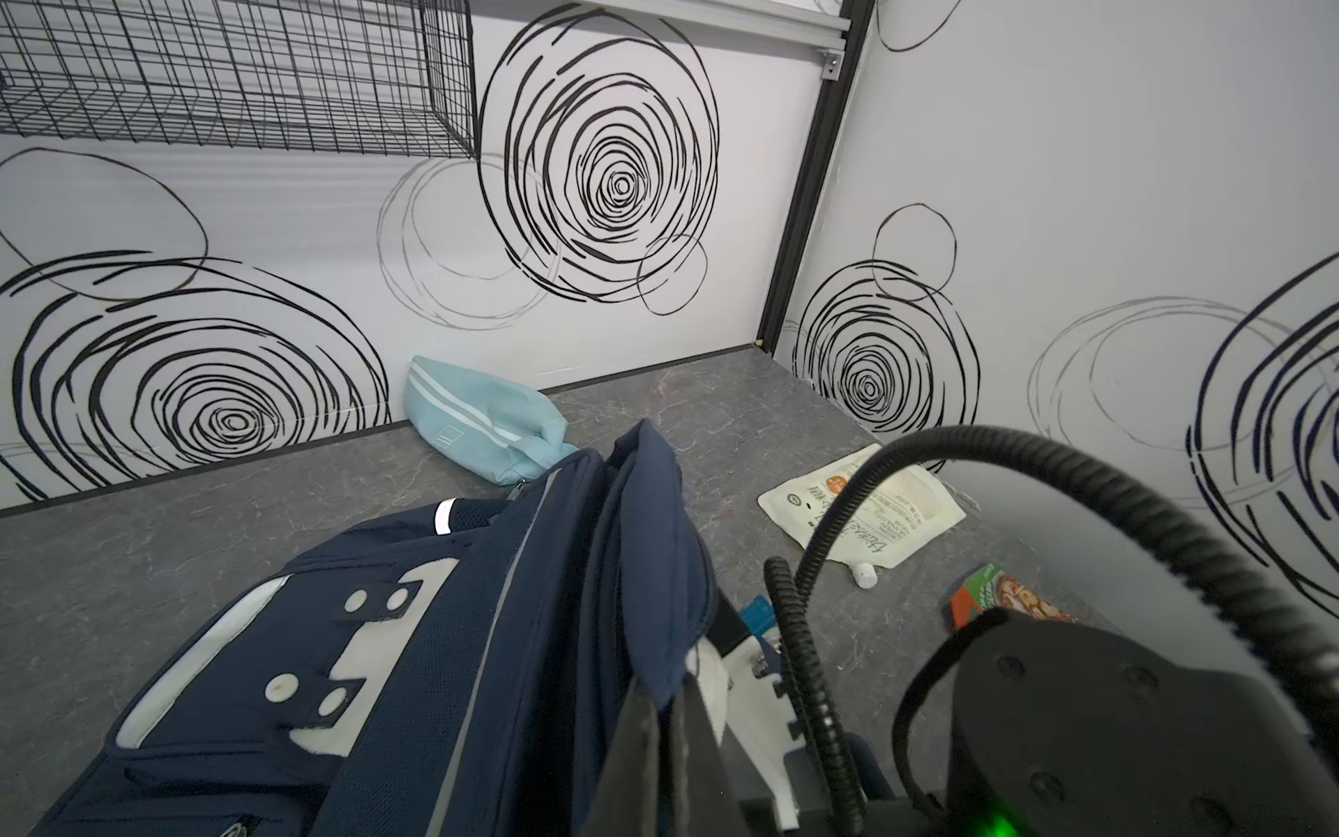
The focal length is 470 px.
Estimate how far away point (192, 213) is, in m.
0.41
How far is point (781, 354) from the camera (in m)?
0.88
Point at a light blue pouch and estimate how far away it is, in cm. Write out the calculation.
Location: (485, 420)
Opposite edges: (463, 466), (506, 380)
Apparent span = √((506 − 463)² + (466 − 380)²) = 96 px
Actual span ≈ 10.0 cm
Depth = focal length × actual span ÷ apparent span = 470 × 10.0 ÷ 96 = 49.0 cm
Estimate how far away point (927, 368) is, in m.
0.65
